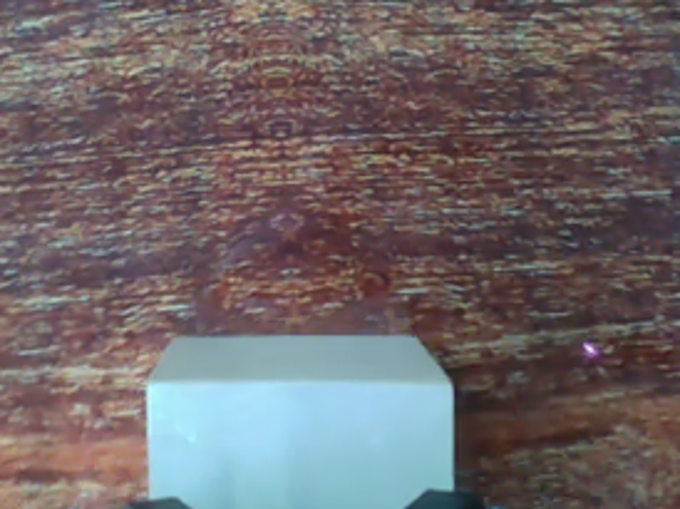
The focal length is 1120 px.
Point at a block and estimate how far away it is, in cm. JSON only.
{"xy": [301, 420], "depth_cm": 17.6}
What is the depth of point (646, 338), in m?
0.27
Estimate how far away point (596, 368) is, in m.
0.27
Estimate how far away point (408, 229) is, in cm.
27.0
